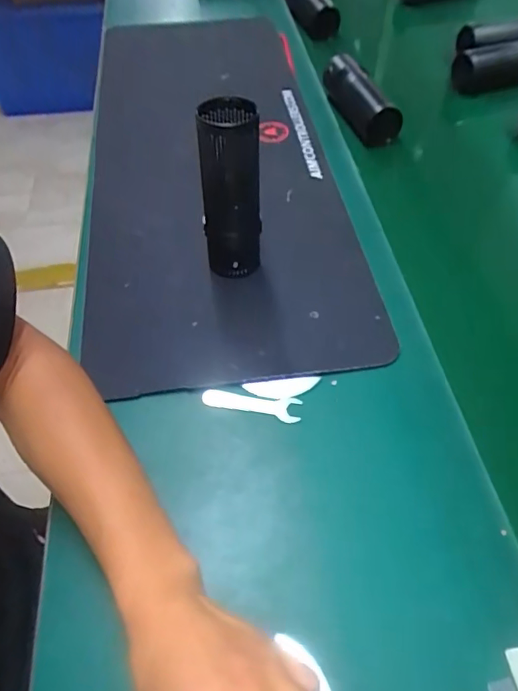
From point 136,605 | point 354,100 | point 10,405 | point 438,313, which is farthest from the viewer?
point 438,313

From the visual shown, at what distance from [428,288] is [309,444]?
814 mm

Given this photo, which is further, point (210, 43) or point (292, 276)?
point (210, 43)

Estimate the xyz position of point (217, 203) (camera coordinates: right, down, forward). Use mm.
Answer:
(-40, -134, 499)

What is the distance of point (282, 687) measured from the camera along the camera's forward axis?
289 mm

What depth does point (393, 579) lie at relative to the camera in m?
0.380

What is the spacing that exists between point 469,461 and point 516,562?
7.9 cm

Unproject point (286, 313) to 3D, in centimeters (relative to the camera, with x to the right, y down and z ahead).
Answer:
(2.8, -3.3, 52.9)

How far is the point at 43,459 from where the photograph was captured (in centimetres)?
37.3

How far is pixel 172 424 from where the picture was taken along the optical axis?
445mm

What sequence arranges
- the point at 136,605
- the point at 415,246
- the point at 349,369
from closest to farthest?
the point at 136,605 < the point at 349,369 < the point at 415,246

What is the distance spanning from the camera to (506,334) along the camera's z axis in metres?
1.165

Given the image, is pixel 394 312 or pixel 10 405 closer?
pixel 10 405

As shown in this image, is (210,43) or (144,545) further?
(210,43)

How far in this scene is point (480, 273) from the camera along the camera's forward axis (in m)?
1.132

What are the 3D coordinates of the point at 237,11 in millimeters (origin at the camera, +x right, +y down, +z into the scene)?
(-40, -641, 1007)

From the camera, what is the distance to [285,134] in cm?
71.4

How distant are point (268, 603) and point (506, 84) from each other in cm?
102.3

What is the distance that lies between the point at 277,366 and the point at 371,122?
1.542 ft

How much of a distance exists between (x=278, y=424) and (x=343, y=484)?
73 millimetres

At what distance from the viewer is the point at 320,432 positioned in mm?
448

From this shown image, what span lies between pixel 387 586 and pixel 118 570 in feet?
0.621

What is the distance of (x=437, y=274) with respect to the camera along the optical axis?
1145 mm
